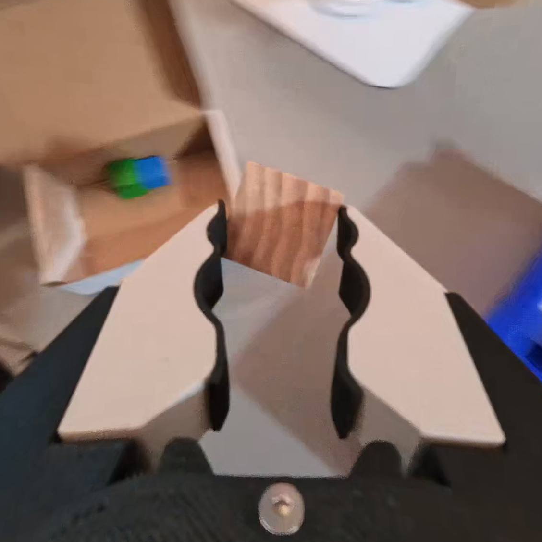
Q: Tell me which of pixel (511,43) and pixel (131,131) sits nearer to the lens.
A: It's pixel (131,131).
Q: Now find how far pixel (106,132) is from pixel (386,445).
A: roughly 31.6 cm
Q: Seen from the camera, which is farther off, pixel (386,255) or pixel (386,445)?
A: Pixel (386,255), by depth.
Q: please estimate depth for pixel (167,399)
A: 7.0 cm.
